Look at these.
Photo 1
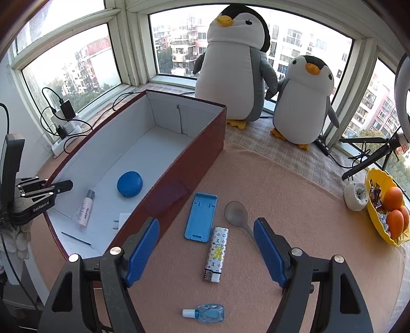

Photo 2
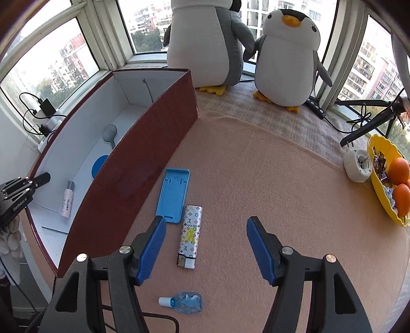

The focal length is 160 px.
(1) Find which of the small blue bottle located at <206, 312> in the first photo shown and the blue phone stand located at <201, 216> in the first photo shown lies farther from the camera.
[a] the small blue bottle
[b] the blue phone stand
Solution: b
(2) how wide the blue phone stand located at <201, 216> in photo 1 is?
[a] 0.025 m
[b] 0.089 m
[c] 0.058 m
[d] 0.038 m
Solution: d
